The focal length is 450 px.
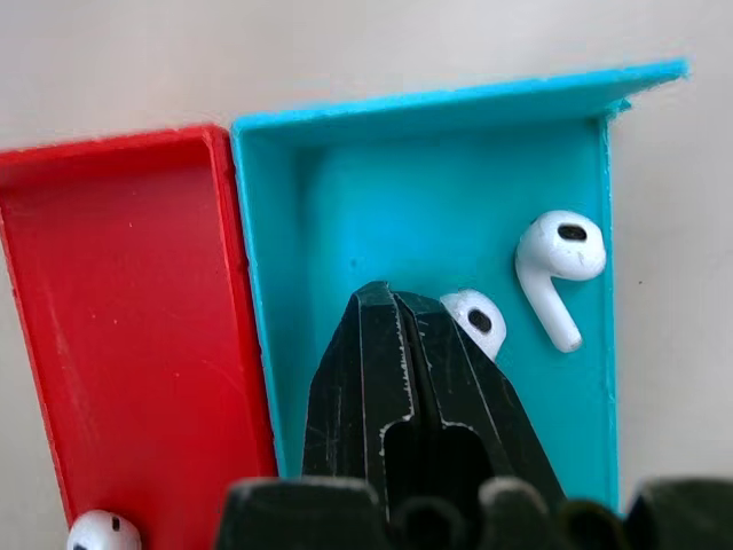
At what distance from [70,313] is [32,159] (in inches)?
1.76

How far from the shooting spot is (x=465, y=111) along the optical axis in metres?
0.080

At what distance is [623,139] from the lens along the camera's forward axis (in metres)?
0.099

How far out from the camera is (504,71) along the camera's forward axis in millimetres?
100

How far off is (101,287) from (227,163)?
5.7 cm

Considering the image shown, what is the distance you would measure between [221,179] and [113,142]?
0.073 feet

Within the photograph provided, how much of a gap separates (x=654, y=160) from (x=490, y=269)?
43mm

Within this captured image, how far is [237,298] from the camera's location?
0.284 ft

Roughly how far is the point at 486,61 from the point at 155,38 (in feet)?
0.255

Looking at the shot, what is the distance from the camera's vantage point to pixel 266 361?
0.277ft

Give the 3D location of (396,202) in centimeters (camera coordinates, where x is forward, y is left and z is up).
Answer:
(10.6, -0.8, 1.7)

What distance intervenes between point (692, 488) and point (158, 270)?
109 millimetres

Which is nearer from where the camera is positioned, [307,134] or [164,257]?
[307,134]

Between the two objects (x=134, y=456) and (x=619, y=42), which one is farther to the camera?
(x=134, y=456)

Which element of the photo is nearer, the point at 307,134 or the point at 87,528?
the point at 307,134

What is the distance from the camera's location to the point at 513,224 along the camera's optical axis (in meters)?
0.104

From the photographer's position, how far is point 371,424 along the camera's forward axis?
57 mm

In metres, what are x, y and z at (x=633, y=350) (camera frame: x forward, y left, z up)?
(0.105, -0.064, -0.018)

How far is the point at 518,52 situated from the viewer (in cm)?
10.0

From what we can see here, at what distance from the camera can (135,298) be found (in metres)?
0.114

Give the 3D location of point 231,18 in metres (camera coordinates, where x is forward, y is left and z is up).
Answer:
(0.105, 0.030, 0.060)
